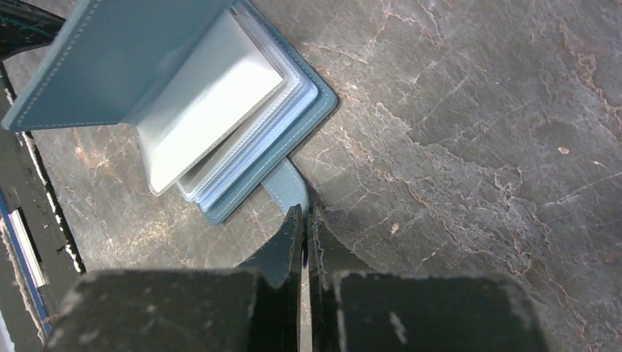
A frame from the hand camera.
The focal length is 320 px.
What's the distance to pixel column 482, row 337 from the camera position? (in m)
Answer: Roughly 0.029 m.
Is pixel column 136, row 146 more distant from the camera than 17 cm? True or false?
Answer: True.
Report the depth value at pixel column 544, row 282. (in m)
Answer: Estimated at 0.130 m.
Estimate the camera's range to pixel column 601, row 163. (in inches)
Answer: Around 4.8 in.
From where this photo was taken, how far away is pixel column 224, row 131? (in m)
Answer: Around 0.158 m.
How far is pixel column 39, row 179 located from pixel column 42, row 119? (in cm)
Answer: ~15.5 cm
